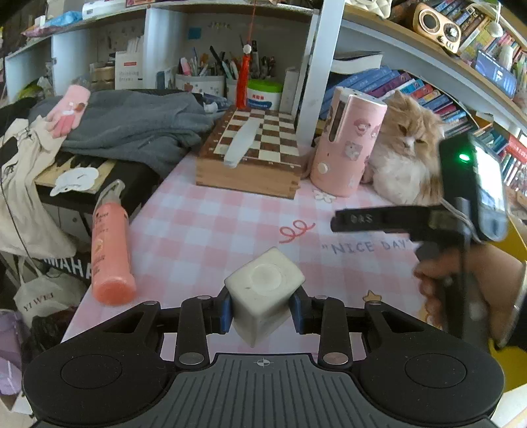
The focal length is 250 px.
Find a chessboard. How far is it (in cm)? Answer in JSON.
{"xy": [269, 168], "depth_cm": 32.3}
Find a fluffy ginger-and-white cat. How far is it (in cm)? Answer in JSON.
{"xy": [403, 164], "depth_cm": 37.8}
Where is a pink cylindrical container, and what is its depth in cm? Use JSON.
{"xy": [355, 116], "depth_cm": 29.5}
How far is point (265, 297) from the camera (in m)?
0.115
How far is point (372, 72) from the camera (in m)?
0.453
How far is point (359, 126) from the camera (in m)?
0.302
